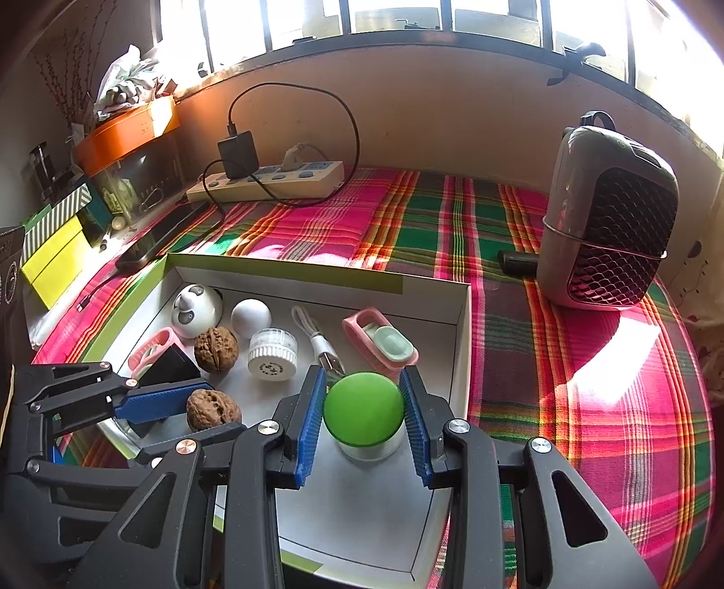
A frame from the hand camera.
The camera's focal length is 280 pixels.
| distance camera to the point at <405, 529> | 9.2 centimeters. |
| direct distance the point at <459, 464>–the point at <544, 288> | 16.0 centimeters. |
| the point at <459, 464> depth from viewpoint | 6.6 centimeters. |
| additional distance the point at <259, 113> beyond the point at <513, 99> | 12.6 centimeters. |
